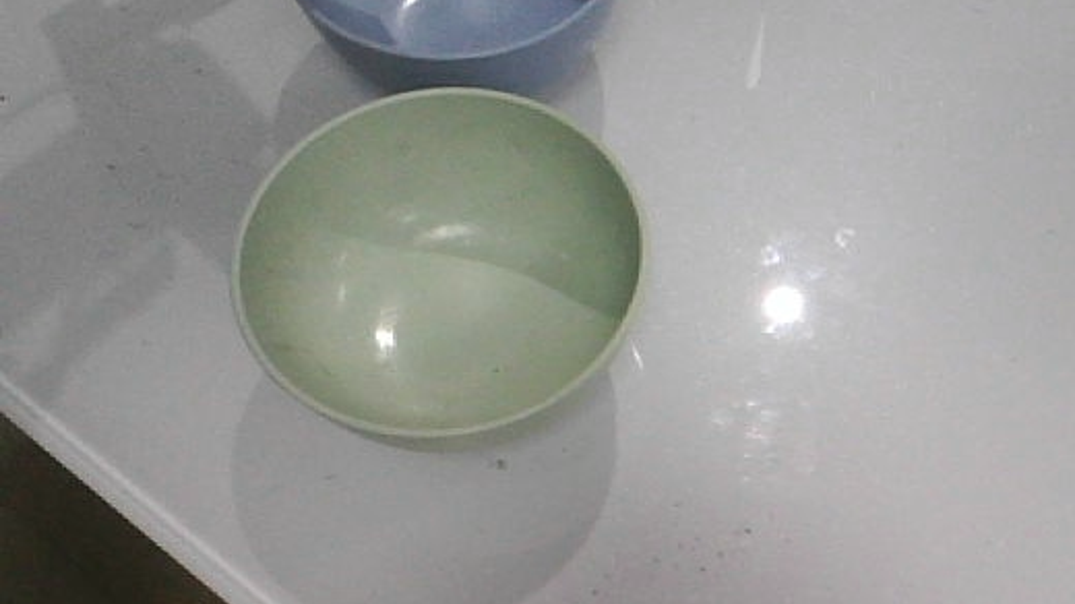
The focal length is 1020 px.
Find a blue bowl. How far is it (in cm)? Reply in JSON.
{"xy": [435, 17], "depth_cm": 44.8}
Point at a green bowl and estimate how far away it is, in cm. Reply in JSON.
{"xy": [439, 259], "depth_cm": 38.2}
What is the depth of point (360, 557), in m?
0.349
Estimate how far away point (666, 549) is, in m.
0.353
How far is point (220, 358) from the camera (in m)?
0.378
